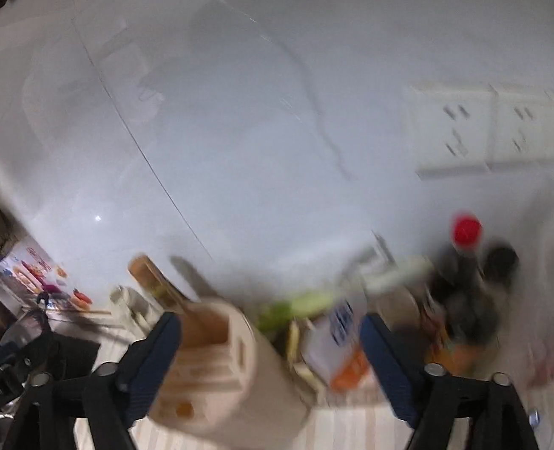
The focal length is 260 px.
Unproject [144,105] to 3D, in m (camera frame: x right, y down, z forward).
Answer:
(-0.110, -0.103, 0.184)

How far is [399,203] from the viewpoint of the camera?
8.89 inches

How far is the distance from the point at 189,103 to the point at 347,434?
0.410m

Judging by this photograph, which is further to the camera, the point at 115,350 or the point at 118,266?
the point at 115,350

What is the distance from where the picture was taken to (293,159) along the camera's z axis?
0.693ft

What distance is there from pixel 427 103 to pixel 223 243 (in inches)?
9.58

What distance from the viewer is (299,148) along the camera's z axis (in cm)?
20.4

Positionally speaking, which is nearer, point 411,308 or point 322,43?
point 322,43

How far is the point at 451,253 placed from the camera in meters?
0.236

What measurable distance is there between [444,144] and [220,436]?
30.6 cm

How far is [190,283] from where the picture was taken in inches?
13.53

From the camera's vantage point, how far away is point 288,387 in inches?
8.94

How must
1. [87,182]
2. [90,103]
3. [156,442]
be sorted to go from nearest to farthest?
[90,103] < [87,182] < [156,442]

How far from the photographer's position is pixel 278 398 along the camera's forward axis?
205mm

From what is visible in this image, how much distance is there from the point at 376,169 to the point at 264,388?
0.674 ft

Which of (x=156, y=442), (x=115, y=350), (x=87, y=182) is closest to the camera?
(x=87, y=182)

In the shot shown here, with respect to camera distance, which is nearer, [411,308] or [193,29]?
[193,29]

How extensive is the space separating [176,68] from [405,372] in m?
0.227

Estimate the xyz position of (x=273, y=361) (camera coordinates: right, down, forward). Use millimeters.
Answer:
(-3, 122, 213)

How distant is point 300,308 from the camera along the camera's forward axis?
0.945 feet

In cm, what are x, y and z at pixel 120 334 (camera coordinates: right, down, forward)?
(-37.2, 25.4, 50.4)

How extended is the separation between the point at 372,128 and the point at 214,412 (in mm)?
253

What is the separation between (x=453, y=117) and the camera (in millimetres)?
163
